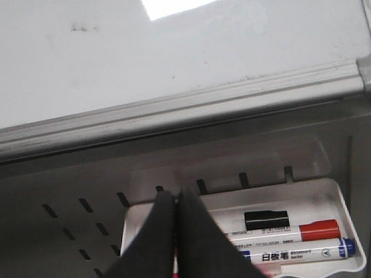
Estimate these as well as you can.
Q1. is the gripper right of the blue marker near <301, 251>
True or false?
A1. False

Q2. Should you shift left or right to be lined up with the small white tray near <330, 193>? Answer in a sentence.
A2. To center on the small white tray near <330, 193>, the arm must translate right.

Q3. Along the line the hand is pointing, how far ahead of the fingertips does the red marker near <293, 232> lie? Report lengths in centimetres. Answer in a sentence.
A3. Counting only the direction the gripper points, the red marker near <293, 232> is ahead of the jaw tips by 16 centimetres.

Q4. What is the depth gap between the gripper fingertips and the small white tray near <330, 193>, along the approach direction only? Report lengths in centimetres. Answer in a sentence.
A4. The forward distance from the fingertips along the gripper's pointing direction to the small white tray near <330, 193> is 18 centimetres.

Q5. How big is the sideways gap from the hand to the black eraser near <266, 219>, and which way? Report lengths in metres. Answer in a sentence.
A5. Seen from the wrist camera, the black eraser near <266, 219> is offset from the fingertips by 0.08 metres to the right.

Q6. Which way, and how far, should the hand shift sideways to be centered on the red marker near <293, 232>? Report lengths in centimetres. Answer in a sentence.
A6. To be in line with the red marker near <293, 232>, the fingertips should slide 10 centimetres to the right.

